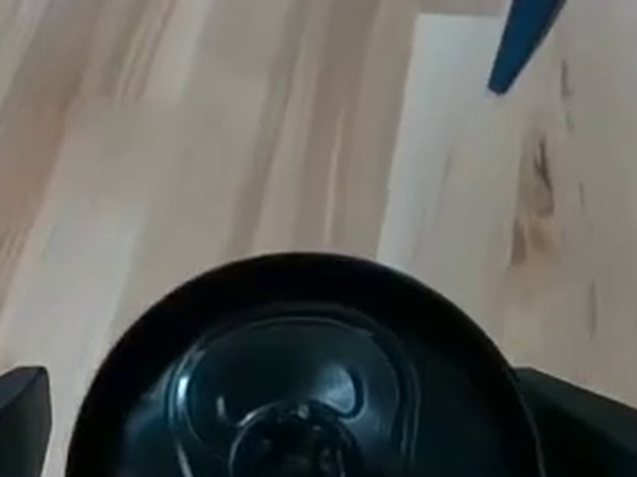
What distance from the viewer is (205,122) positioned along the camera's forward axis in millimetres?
291

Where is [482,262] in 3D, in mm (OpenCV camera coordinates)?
(55, 8, 259)

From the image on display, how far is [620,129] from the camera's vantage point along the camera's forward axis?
0.916 feet

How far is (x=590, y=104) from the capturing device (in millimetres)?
285

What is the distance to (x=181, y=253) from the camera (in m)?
0.266

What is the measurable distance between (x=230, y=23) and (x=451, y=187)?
0.390 ft

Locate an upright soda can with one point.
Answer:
(307,462)

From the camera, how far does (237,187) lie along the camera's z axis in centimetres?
27.7

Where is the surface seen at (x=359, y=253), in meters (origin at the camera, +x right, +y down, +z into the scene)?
(0.013, 0.005, 0.262)

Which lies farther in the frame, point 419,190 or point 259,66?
point 259,66

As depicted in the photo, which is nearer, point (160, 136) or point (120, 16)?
point (160, 136)

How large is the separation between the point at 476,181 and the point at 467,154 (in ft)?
0.038

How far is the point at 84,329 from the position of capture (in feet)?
0.835

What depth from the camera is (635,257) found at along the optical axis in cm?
25.7

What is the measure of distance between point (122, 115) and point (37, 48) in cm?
5.9

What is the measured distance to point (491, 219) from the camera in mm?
266

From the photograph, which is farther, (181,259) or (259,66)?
(259,66)

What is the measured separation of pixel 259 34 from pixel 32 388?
240 millimetres
